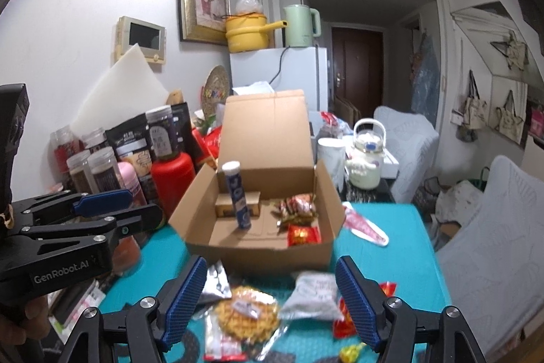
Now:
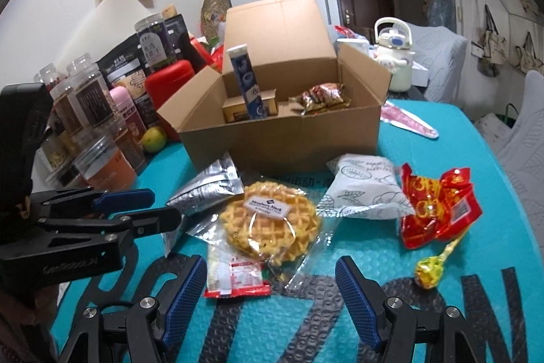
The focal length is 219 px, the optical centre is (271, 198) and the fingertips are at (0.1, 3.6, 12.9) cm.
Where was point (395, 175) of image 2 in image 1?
[334, 293]
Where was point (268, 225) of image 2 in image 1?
[246, 320]
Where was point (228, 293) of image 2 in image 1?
[219, 358]
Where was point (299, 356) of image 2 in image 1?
out of view
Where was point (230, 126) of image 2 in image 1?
[223, 247]
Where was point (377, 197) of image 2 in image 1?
[318, 308]
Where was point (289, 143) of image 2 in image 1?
[264, 259]
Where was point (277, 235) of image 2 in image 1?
[252, 327]
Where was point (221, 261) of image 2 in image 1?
[215, 337]
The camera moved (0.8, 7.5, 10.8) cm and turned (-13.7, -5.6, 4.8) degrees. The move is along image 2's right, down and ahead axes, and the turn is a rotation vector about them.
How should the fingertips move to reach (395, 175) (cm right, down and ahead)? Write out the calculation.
Same point in image 1: (334, 293)
Lens distortion: too large to triangulate
Depth by eye ≈ 19.9 cm
Right of the camera ≈ 12.9 cm
Down from the camera ≈ -2.4 cm
From the fingertips = (right, down, depth) − fingertips = (12.9, -2.4, 19.9) − (0.1, 3.6, 12.9) = (12.8, -6.0, 7.0) cm
Between the fingers? no
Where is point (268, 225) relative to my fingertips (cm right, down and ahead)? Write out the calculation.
Same point in image 1: (246, 320)
Lens distortion: too large to triangulate
Depth by eye ≈ 18.5 cm
Right of the camera = (x − centre x) × depth ÷ focal length = (268 − 271) × 18.5 ÷ 219 = -0.3 cm
Down from the camera = (y − centre y) × depth ÷ focal length = (225 − 198) × 18.5 ÷ 219 = 2.3 cm
From the fingertips = (right, down, depth) − fingertips = (-0.3, 2.3, 18.5) − (0.1, 3.6, 12.9) = (-0.4, -1.3, 5.6) cm
Between the fingers? no
